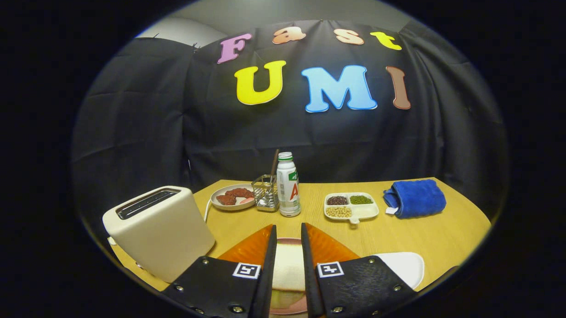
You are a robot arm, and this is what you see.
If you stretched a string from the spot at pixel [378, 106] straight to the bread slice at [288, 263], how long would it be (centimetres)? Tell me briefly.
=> roughly 83.2 centimeters
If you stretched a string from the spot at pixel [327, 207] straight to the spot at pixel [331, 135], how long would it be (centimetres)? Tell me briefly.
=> roughly 43.4 centimeters
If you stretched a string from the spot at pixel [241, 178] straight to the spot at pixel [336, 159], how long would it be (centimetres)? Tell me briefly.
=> roughly 55.0 centimeters
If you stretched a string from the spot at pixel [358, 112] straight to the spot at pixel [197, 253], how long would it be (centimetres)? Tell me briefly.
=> roughly 86.7 centimeters
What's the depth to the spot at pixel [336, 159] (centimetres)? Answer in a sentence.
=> It's roughly 71.8 centimeters from the lens.
